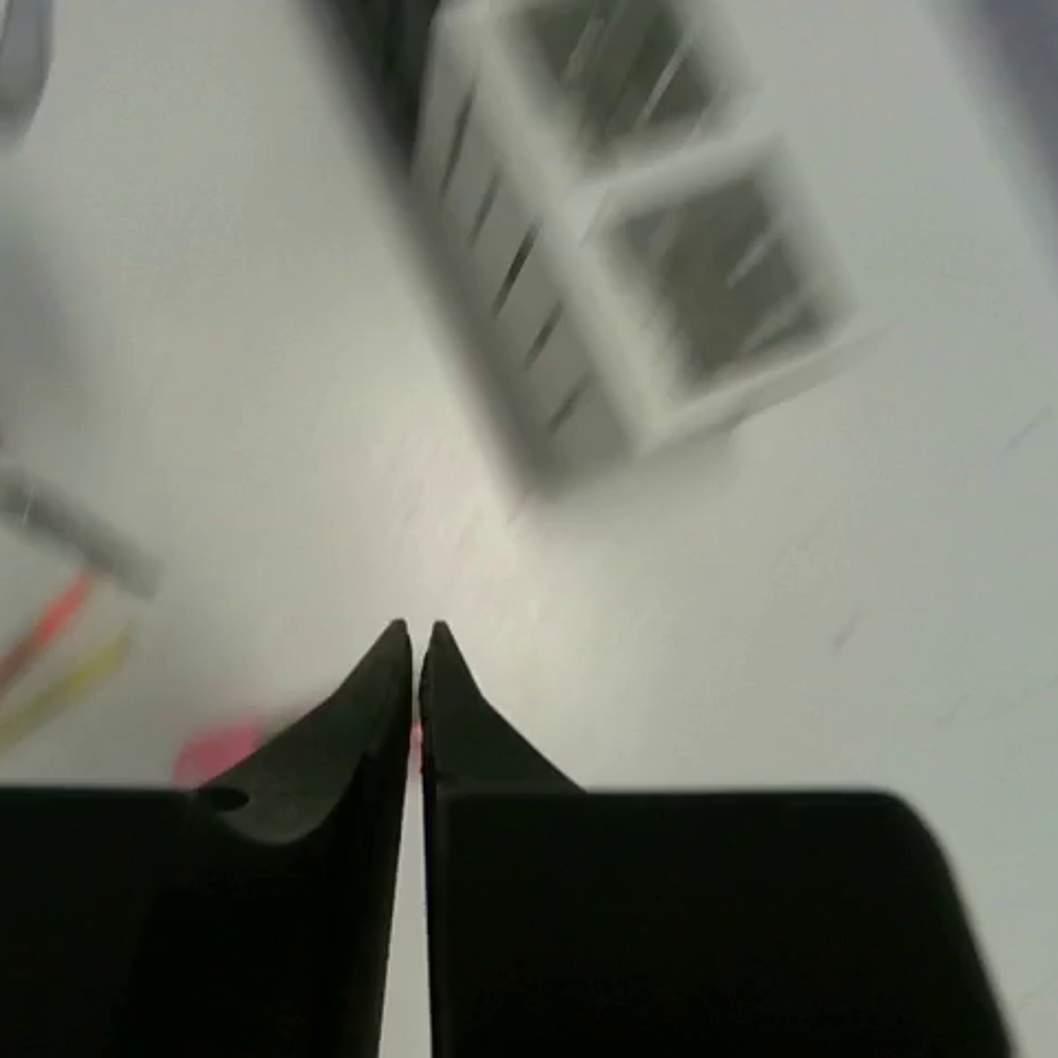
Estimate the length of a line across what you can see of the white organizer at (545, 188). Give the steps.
True span: about 14.9 cm
Edges: (464, 261), (781, 140)
Span in pixels = sqrt((781 - 464)^2 + (261 - 140)^2) = 339 px
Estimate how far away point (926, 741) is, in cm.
47.9
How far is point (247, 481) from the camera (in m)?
0.439
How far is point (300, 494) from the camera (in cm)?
44.2
